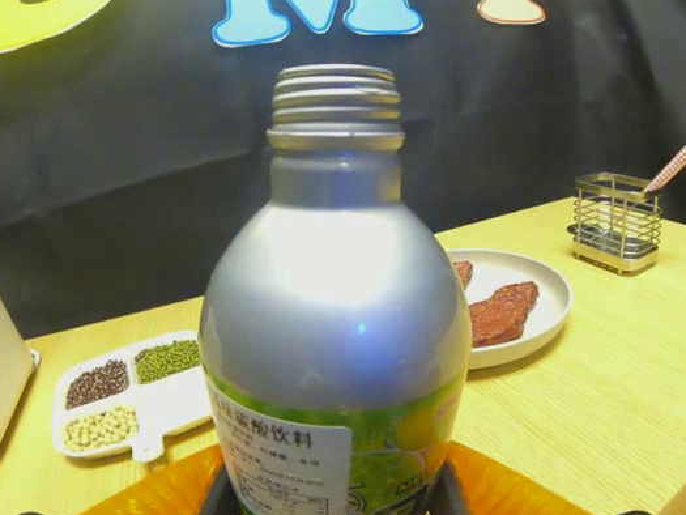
Question: How far apart, point to point, are point [425, 408] and point [133, 428] in cm? Answer in a sentence.
Answer: As the crow flies, point [425, 408] to point [133, 428] is 24.3 centimeters.

Question: How far off is point [359, 307] from point [362, 153] in cm? Answer in a sentence.
Answer: The distance from point [362, 153] to point [359, 307] is 3.4 centimeters.

Question: Compute the depth of point [359, 307] in camera coordinates. (in cm) Answer in a sentence.
Answer: In this image, the depth of point [359, 307] is roughly 7.6 centimeters.

Question: How far is point [472, 119] from me, looking through this camera in cm? Answer in a sentence.
Answer: The distance between the lens and point [472, 119] is 64.2 centimeters.

